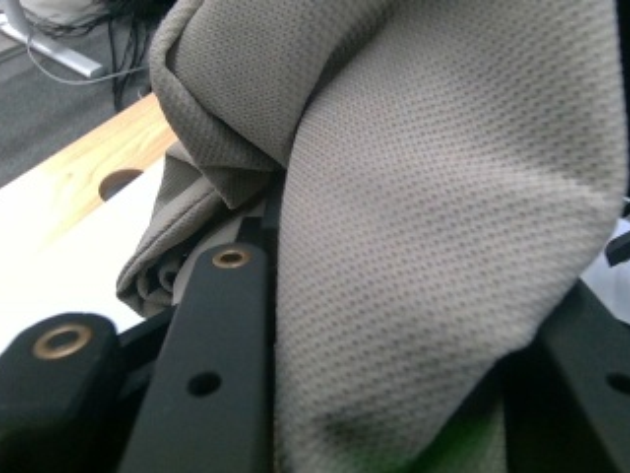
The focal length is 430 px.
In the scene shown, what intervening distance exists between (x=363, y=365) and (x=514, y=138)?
42 millimetres

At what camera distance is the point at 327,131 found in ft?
0.26

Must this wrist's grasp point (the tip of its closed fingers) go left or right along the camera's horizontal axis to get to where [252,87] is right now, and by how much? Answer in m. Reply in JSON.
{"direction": "left", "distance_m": 0.021}

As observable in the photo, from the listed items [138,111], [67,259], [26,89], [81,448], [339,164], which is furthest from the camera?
[26,89]

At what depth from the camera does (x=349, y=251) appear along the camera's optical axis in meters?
0.07

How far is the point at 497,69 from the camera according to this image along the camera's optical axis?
6.7 centimetres

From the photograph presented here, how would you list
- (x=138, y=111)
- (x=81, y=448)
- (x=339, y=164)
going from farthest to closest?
(x=138, y=111) → (x=339, y=164) → (x=81, y=448)

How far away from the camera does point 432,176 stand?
0.07 meters

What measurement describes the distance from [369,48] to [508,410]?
0.07 meters

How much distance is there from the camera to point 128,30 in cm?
173.5

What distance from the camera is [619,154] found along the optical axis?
0.201 feet

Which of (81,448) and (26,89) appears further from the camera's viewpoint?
(26,89)

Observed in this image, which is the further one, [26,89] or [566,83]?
[26,89]

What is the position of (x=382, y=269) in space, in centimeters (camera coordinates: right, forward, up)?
(1.0, 6.5, -0.5)

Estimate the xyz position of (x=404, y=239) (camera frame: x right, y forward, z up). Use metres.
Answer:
(0.014, 0.066, 0.000)

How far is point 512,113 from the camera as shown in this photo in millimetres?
65

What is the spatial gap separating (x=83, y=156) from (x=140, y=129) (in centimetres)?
6.8

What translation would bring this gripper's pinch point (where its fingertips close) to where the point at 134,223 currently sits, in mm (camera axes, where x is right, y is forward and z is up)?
(-162, 262, 6)

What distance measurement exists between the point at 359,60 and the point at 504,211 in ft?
0.13

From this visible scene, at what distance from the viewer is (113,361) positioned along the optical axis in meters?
0.07

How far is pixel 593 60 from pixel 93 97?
166.9 cm

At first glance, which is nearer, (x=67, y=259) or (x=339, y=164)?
(x=339, y=164)

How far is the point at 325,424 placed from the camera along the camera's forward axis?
0.201ft

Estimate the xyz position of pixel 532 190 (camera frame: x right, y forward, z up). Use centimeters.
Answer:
(3.2, 6.2, 0.7)

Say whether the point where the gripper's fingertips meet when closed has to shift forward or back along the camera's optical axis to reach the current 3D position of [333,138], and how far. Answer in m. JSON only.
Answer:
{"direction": "back", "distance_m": 0.029}

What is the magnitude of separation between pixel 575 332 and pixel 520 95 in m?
0.04

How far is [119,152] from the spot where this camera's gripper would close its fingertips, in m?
0.41
